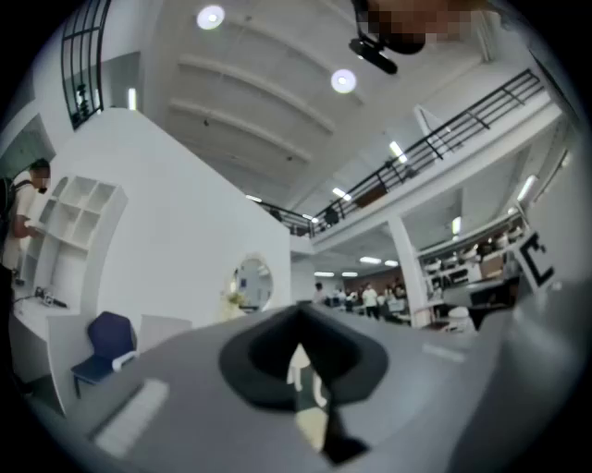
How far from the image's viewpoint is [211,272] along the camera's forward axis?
117.2 cm

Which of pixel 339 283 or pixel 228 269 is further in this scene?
pixel 339 283

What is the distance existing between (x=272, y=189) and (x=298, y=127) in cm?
288.2

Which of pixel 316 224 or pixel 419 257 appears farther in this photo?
pixel 316 224

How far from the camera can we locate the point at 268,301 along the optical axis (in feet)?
4.516

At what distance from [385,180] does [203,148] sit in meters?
5.839

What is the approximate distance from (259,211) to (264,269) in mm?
755

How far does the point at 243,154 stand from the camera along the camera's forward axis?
175.60 inches

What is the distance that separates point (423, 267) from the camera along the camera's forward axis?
6.051 ft

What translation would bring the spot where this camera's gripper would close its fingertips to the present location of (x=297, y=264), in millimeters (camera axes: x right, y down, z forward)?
(48, 993, 5062)

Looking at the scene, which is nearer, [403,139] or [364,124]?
[364,124]

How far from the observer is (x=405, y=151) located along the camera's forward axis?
7.872 ft

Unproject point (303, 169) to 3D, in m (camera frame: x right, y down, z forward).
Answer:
(0.325, -2.759, 5.336)

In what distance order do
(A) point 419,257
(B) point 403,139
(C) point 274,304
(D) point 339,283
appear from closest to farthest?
(C) point 274,304 → (A) point 419,257 → (B) point 403,139 → (D) point 339,283

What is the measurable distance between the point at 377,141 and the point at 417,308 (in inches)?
201.03

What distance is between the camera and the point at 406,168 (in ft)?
8.909

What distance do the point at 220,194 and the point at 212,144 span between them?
412.2 centimetres

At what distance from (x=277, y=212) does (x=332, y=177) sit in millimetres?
3045

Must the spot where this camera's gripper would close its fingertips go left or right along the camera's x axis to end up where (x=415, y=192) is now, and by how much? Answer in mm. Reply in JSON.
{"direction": "right", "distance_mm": 2153}

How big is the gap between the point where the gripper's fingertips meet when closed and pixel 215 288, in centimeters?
134.6

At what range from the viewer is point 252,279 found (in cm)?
137.2

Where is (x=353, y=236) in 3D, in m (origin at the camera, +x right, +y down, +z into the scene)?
(1.343, -0.001, 3.089)

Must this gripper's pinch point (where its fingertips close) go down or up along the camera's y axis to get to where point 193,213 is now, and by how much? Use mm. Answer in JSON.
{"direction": "up", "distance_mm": 295}

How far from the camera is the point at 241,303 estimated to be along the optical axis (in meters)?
1.139

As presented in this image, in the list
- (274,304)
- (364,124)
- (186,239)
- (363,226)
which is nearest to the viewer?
(186,239)

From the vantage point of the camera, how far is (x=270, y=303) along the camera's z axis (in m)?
1.367

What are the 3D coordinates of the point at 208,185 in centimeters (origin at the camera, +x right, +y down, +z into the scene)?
(-104.8, -62.4, 145.8)
